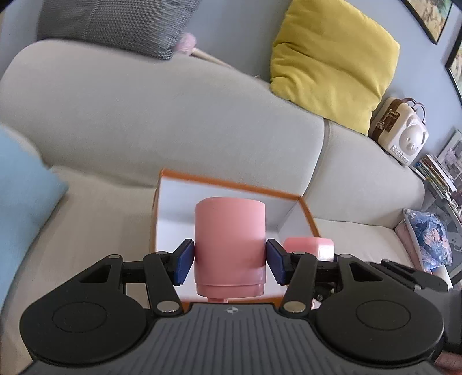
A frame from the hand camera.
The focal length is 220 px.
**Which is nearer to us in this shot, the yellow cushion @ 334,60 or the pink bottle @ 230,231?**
the pink bottle

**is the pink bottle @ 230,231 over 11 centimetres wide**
no

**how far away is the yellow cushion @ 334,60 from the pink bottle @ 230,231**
23.1 inches

